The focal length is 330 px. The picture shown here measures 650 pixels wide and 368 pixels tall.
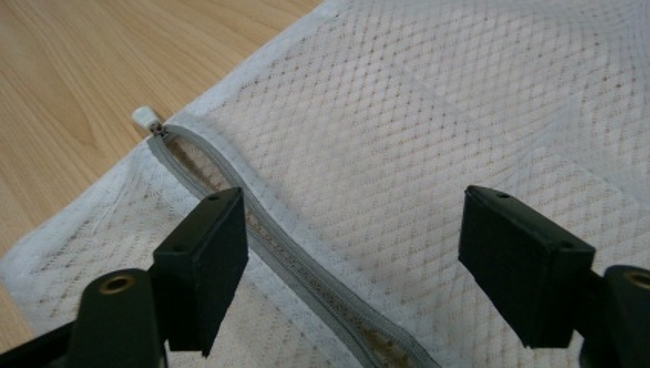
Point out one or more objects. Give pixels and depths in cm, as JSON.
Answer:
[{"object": "grey zipper", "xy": [282, 247], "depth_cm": 13.6}]

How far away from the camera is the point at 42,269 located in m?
0.130

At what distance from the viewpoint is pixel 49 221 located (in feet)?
0.453

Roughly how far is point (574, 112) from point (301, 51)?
144 millimetres

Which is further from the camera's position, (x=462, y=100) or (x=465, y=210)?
(x=462, y=100)

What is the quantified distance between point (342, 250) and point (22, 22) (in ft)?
0.769

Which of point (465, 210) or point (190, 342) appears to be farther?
point (465, 210)

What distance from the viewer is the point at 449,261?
135 millimetres

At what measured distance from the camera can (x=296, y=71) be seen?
17.8 centimetres

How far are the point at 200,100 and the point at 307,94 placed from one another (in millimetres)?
55

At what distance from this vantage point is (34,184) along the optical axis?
0.504ft

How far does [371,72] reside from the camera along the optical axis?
0.178 meters

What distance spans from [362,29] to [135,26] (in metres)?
0.135

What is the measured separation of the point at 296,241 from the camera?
0.451 ft

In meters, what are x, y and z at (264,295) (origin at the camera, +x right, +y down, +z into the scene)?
(-0.023, 0.044, 0.130)

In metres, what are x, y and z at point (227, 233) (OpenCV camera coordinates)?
(-0.023, 0.012, 0.081)

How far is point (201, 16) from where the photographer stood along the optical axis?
0.202 m

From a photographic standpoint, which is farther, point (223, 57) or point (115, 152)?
point (223, 57)
